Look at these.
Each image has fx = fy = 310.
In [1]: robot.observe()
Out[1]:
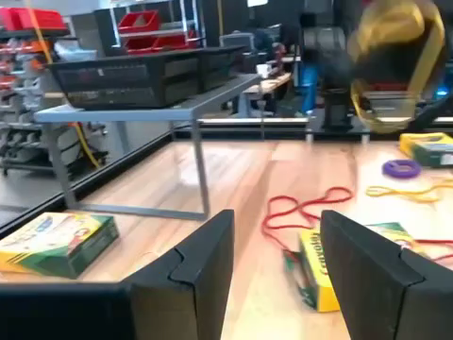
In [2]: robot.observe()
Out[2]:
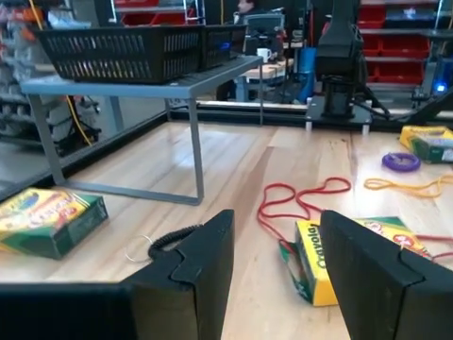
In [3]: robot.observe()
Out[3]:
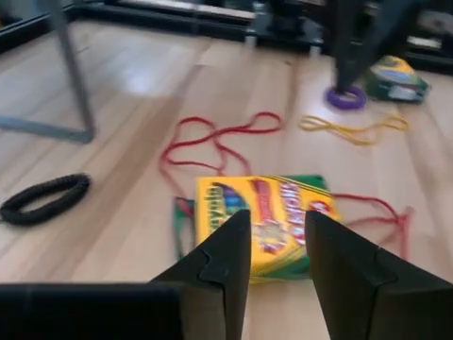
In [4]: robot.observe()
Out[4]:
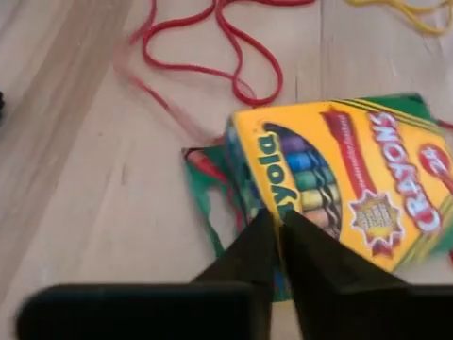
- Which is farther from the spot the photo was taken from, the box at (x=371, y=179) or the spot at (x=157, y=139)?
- the spot at (x=157, y=139)
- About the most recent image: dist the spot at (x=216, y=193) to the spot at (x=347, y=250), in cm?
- approx. 7.0 centimeters
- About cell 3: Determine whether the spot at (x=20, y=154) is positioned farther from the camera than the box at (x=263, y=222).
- yes
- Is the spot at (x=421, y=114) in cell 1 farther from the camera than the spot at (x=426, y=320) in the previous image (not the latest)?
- yes
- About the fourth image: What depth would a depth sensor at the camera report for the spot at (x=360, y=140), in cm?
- approx. 11.8 centimeters
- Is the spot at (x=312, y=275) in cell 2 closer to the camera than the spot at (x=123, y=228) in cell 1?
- yes
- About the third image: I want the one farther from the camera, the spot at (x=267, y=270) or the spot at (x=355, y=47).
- the spot at (x=355, y=47)
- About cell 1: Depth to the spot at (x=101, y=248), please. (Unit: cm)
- approx. 33.6 centimeters
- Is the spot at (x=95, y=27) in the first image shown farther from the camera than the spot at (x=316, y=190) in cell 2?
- yes
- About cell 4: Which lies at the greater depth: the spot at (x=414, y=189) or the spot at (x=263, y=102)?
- the spot at (x=263, y=102)
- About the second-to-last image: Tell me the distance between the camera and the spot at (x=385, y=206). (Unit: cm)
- approx. 24.6 centimeters
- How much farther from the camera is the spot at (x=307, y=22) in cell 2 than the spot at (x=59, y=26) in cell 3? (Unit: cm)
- 314.7 centimeters
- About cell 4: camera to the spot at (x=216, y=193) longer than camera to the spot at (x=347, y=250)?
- yes
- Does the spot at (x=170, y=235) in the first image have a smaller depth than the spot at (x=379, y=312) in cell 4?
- no
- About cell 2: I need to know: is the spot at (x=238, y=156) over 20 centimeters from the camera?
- yes
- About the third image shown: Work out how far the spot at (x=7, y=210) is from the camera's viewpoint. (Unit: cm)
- approx. 22.2 centimeters
